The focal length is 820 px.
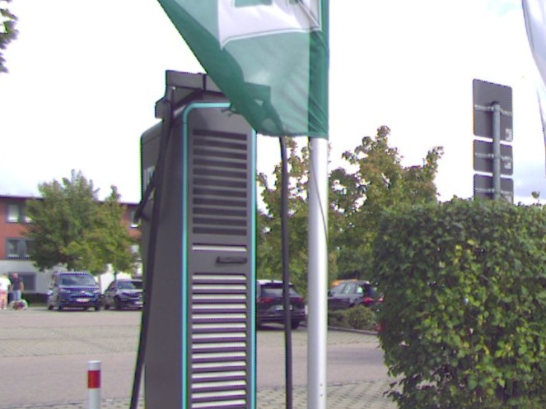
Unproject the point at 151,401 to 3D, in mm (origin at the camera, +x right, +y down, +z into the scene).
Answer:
(-705, 1122, 4995)

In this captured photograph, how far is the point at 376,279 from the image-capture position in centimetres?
475

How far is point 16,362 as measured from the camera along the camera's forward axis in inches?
570

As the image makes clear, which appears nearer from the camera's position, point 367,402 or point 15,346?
point 367,402

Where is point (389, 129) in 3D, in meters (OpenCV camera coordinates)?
(3.42, -2.10, 23.84)

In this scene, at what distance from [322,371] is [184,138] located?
62.3 inches

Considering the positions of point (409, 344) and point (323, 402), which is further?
point (323, 402)

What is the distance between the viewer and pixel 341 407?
29.6 ft

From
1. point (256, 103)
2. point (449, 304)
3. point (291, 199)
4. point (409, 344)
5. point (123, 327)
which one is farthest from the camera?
point (291, 199)

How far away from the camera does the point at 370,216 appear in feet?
74.7

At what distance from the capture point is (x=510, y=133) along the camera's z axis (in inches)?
237

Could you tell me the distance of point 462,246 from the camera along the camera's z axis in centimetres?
465

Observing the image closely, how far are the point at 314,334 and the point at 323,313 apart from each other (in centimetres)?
12

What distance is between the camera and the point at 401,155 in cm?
2224

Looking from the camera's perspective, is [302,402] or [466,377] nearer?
[466,377]

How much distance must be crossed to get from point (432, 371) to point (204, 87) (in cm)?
191

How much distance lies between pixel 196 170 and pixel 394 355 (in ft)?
4.79

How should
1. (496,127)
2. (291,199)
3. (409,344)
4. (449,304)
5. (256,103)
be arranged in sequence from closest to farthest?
(256,103) < (449,304) < (409,344) < (496,127) < (291,199)

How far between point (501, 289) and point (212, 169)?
5.55ft

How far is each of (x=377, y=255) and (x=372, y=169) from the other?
673 inches

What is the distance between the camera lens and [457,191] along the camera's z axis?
191 inches

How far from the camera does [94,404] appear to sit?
17.3 feet

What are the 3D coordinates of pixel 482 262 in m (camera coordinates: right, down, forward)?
(1.13, 0.29, 4.32)
